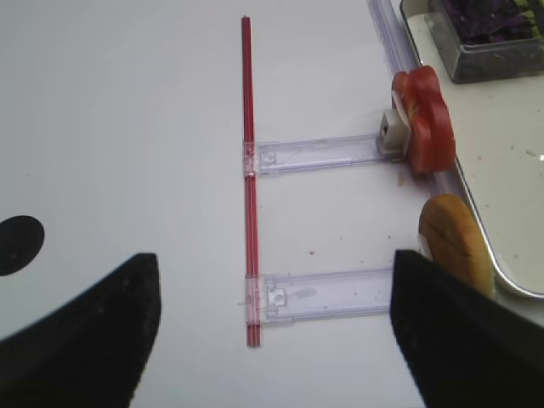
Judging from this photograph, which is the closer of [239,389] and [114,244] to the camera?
[239,389]

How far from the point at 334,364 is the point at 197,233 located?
0.519 ft

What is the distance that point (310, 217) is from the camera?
1.222ft

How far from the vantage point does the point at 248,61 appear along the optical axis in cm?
49.2

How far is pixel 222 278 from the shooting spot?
0.35 metres

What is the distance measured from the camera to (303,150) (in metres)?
0.41

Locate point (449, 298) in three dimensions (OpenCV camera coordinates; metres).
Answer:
(0.037, 0.024, 0.088)

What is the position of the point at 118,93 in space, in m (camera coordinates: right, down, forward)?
(-0.178, -0.104, 0.483)

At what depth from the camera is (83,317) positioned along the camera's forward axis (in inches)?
3.21

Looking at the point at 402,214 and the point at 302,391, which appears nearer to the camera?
the point at 302,391

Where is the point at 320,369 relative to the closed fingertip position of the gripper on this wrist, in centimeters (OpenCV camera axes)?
(3.3, 10.7, 18.3)

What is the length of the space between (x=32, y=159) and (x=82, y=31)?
20.9cm

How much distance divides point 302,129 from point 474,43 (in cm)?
20.1

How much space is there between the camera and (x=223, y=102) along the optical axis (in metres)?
0.46

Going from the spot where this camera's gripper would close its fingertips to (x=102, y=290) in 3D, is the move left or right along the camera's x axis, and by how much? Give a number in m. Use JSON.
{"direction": "left", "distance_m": 0.039}

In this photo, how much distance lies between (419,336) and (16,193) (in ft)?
1.42

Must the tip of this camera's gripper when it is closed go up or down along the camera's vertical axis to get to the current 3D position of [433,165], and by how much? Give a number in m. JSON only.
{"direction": "up", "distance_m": 0.043}

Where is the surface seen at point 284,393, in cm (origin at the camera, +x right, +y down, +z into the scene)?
(0.8, 14.9, 29.8)

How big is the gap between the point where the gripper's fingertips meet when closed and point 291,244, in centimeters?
24.1

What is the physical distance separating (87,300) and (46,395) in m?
0.03

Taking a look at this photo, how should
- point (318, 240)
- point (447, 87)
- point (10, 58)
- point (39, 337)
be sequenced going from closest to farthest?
point (39, 337), point (318, 240), point (447, 87), point (10, 58)

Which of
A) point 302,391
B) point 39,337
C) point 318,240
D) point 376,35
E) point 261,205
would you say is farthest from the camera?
point 376,35

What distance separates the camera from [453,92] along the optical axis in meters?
0.43

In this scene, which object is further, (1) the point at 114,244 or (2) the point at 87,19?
(2) the point at 87,19

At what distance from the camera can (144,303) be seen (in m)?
0.11

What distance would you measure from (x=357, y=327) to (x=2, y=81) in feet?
1.64

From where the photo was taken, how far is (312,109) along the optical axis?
442mm
